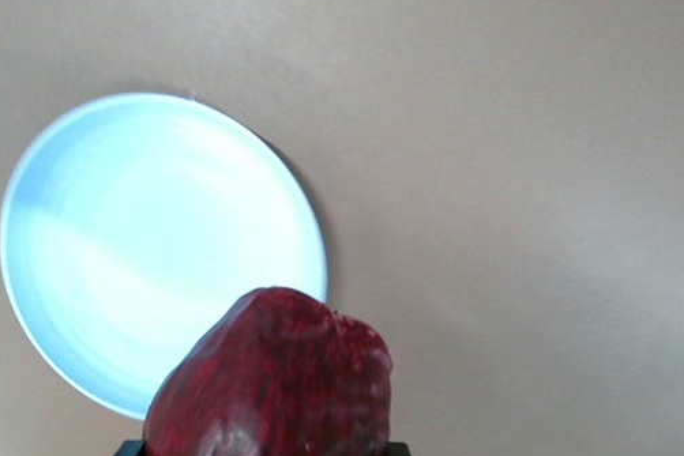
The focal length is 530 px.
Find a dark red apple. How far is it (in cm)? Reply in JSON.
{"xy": [267, 428], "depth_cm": 11.9}
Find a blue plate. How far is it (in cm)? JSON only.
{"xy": [149, 210], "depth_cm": 32.1}
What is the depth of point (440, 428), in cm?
34.1
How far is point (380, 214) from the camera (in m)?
0.308
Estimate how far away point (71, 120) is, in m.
0.288
